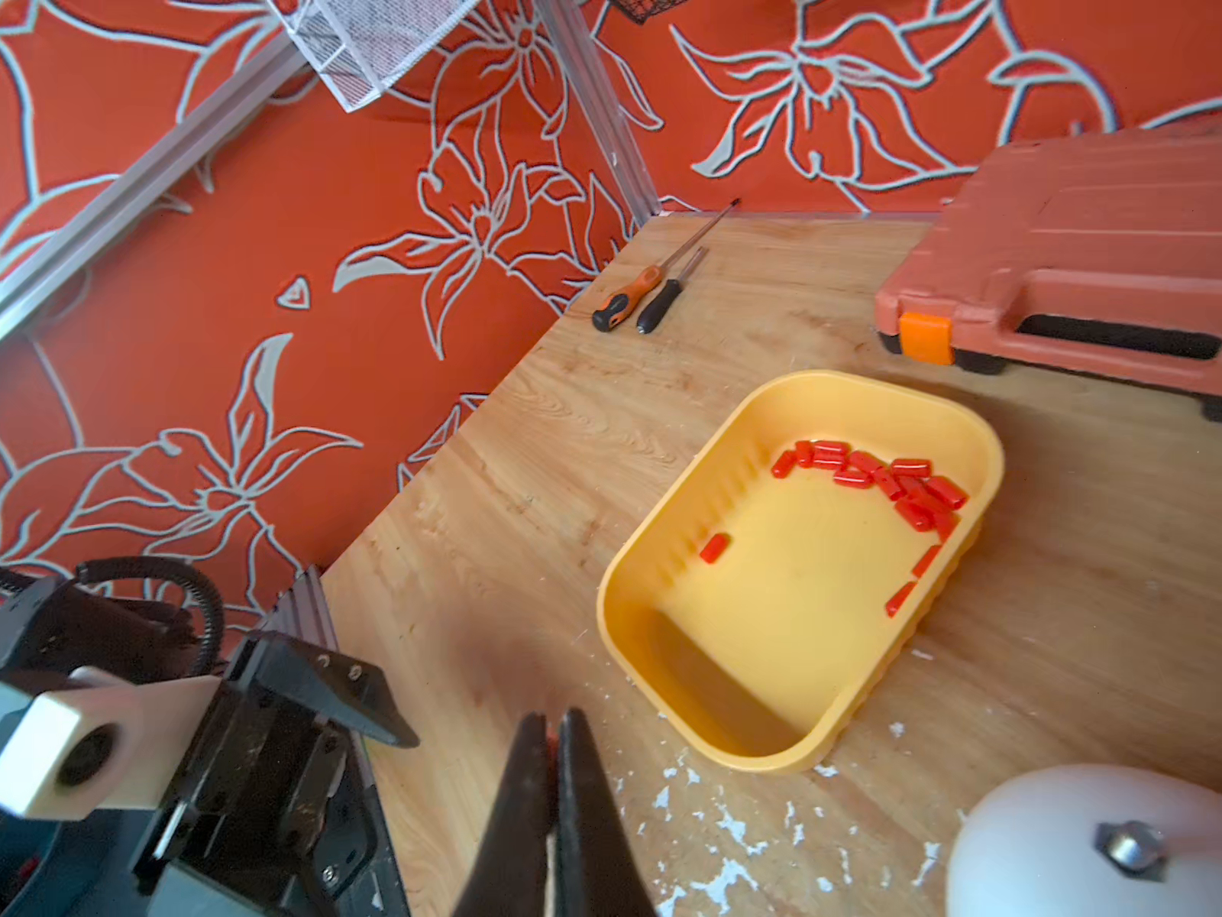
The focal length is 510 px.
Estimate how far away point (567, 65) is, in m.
0.726
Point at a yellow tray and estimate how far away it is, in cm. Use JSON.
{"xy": [756, 641], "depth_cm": 35.5}
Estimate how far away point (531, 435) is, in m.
0.645
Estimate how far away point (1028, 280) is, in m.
0.344
